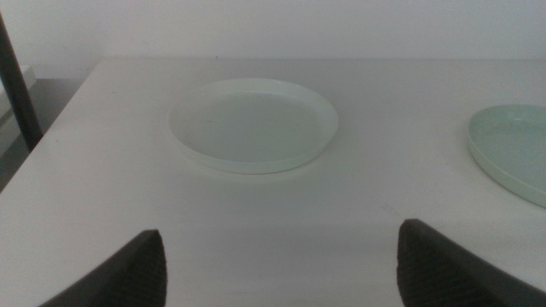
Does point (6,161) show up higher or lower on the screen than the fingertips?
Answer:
Higher
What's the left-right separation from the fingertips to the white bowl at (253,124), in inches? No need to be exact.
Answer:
1 in left
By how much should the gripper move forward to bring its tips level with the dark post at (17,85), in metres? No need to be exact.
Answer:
0.27 m
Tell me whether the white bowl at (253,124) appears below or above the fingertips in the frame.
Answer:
Above
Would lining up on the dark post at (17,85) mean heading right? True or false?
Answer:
False
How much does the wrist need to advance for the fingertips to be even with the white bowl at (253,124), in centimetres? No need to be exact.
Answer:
32 cm
